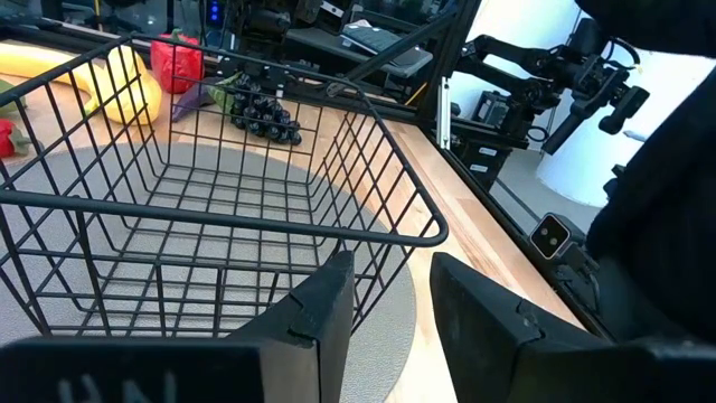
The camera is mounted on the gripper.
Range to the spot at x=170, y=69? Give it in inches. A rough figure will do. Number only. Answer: 21
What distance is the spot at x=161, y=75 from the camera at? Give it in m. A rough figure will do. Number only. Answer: 0.55
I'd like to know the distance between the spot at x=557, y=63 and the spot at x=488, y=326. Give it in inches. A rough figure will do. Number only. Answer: 34
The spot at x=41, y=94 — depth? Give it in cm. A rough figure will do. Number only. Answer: 44
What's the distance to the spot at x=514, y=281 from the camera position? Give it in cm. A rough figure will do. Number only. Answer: 39
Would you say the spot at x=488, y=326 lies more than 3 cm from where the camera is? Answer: Yes.
